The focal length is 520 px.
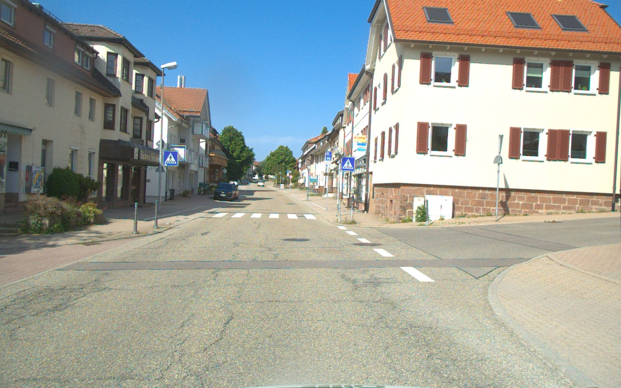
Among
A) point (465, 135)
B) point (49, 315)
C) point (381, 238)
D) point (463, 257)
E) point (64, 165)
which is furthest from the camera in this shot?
point (64, 165)

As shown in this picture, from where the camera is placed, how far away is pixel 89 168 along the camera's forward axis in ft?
90.4

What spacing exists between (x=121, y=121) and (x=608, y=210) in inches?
988

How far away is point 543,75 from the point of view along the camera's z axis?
896 inches

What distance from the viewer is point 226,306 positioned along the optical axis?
21.8 ft

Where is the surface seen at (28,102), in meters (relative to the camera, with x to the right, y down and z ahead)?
(-11.23, -3.30, 20.43)

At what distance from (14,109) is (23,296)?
583 inches

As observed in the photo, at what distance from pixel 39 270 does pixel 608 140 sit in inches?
883

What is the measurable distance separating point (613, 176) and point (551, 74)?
16.3ft

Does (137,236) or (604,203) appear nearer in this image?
(137,236)

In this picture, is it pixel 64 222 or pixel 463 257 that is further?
pixel 64 222

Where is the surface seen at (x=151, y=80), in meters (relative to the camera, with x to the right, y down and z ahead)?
(-11.37, -7.27, 36.18)

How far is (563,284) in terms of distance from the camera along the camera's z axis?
822 centimetres

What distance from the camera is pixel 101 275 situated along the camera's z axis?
8948mm

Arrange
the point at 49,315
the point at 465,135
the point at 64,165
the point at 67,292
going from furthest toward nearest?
the point at 64,165 > the point at 465,135 > the point at 67,292 > the point at 49,315

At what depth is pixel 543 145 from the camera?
22.7 meters

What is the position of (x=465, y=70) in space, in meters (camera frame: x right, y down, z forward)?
(6.43, -4.95, 22.43)

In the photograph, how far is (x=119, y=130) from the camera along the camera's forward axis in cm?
2919

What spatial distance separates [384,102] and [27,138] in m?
16.7

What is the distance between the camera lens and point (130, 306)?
257 inches

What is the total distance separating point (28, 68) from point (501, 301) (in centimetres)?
1998

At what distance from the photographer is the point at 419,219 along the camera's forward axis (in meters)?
22.2

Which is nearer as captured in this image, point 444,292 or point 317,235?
point 444,292
